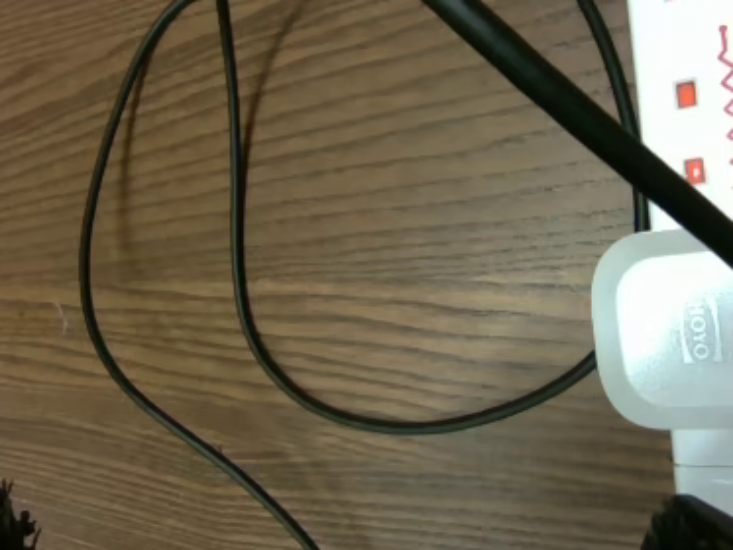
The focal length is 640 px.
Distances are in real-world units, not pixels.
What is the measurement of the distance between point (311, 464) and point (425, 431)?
5.4 centimetres

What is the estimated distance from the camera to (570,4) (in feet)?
0.73

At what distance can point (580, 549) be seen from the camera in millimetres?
216

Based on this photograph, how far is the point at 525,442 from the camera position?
0.22 metres

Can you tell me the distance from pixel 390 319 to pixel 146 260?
0.425 ft

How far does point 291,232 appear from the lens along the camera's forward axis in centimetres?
26.8

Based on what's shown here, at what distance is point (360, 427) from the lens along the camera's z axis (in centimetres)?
25.1

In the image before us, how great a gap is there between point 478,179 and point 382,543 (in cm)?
14.4

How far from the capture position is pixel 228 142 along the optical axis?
0.28 meters

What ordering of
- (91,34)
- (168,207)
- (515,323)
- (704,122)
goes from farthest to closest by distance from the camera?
(91,34)
(168,207)
(515,323)
(704,122)

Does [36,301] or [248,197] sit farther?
[36,301]

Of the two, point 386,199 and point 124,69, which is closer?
point 386,199

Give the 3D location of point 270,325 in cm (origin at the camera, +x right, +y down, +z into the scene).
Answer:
(-4.1, 2.2, 27.1)

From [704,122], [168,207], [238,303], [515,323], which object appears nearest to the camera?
[704,122]

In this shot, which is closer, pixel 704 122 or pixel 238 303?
pixel 704 122

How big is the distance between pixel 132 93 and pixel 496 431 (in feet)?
0.76

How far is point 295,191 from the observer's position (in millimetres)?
268

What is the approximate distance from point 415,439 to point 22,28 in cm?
30.5

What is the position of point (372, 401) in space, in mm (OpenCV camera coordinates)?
(2, 50, 250)

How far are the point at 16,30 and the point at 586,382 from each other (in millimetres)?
344

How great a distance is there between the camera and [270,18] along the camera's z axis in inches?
10.85

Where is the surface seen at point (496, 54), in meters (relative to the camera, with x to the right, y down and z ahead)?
(0.016, -0.027, 0.078)

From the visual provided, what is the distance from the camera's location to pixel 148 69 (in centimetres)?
30.5
